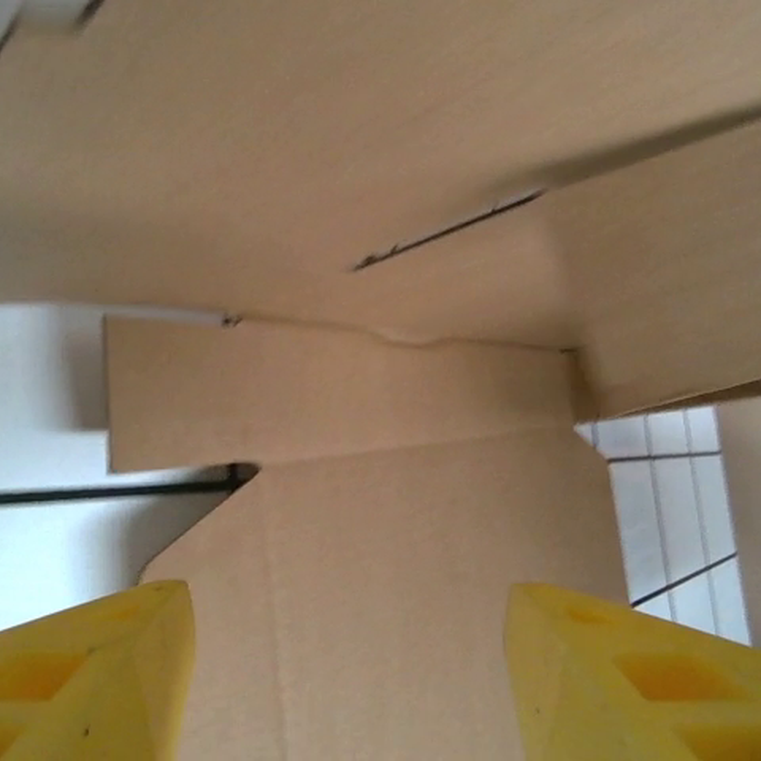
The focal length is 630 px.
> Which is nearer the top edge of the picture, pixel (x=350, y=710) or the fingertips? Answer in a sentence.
The fingertips are nearer the top of the picture than pixel (x=350, y=710).
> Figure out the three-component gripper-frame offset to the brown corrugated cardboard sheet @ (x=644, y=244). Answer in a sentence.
Measured from the fingertips in the gripper frame, the brown corrugated cardboard sheet @ (x=644, y=244) lies 59mm right, 42mm up and 54mm forward.
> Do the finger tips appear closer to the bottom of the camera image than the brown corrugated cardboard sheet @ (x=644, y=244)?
Yes.
